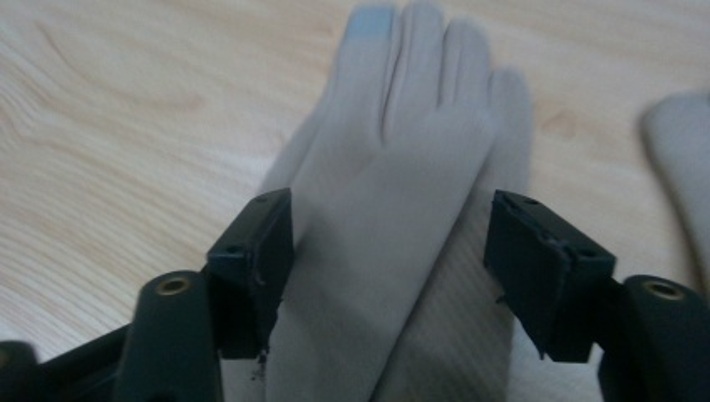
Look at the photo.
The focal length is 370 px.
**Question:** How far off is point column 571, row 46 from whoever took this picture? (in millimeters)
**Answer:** approx. 160 mm

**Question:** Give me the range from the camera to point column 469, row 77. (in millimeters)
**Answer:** approx. 135 mm

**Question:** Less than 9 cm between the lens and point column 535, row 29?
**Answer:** nope

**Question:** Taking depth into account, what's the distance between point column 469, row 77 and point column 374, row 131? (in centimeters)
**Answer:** approx. 5 cm

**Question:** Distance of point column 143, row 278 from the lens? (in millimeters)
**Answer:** approx. 113 mm

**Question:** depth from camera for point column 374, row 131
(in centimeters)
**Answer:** approx. 11 cm

